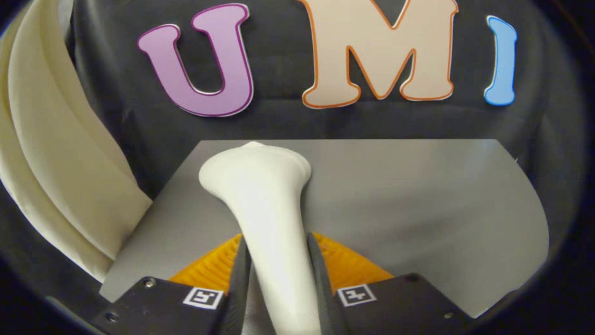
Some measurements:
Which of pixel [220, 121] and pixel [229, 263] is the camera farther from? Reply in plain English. In this photo, of pixel [220, 121] and pixel [229, 263], the more distant one is pixel [220, 121].
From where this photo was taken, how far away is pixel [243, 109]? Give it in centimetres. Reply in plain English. The distance from the camera to pixel [243, 109] is 45.9 centimeters.
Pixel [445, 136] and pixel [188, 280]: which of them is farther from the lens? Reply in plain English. Of the pair pixel [445, 136] and pixel [188, 280], the one farther out is pixel [445, 136].
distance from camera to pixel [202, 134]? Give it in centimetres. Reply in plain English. Seen from the camera, pixel [202, 134] lies at a depth of 50.4 centimeters.
